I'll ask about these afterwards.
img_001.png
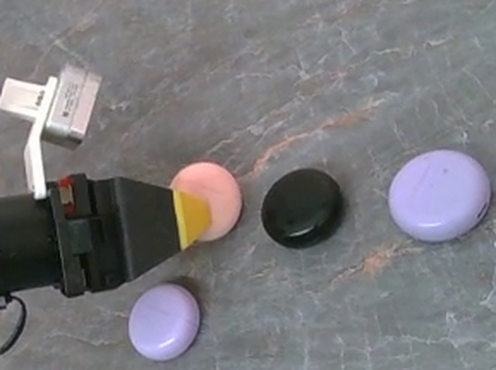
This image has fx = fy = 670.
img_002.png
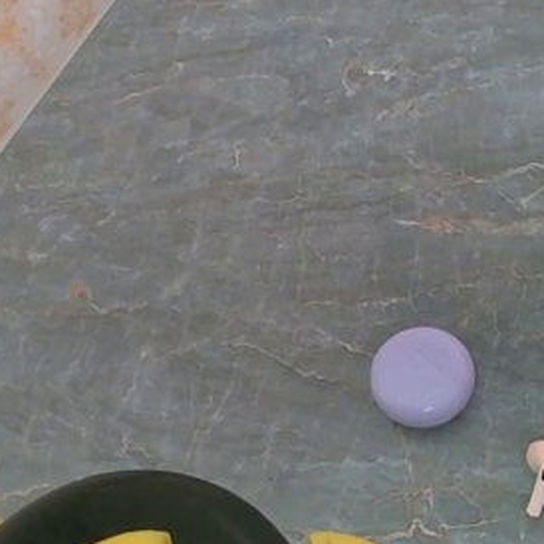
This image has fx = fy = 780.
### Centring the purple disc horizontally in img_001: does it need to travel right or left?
right

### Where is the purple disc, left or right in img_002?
right

